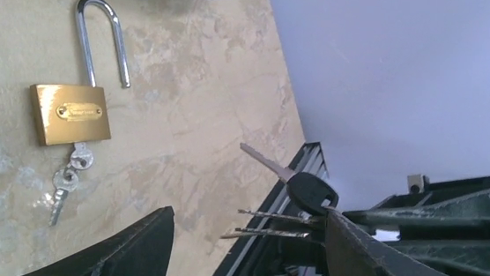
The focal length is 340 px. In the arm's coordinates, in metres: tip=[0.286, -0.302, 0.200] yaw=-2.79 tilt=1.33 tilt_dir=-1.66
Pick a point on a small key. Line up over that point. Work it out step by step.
Small key: pixel (308, 191)
Going straight down, the gripper lands at: (20, 222)
Offset right in the image ≈ 0.045 m
Offset up in the image ≈ 0.014 m
Image right, in the arm's axes = (cos(yaw), sin(yaw)) = (cos(-2.79), sin(-2.79)) = (-0.939, -0.344)
Image up, in the arm's axes = (-sin(yaw), cos(yaw)) = (0.344, -0.939)
Move = offset right * image right + offset up * image up = 0.045 * (-0.939, -0.344) + 0.014 * (0.344, -0.939) = (-0.037, -0.029) m
Goal = tip + move = (0.286, -0.302) + (-0.037, -0.029) = (0.249, -0.331) m
Distance to move = sqrt((-0.037)^2 + (-0.029)^2) = 0.047 m
Lined up to begin with (within 0.02 m)? 0.047 >= 0.02, so no
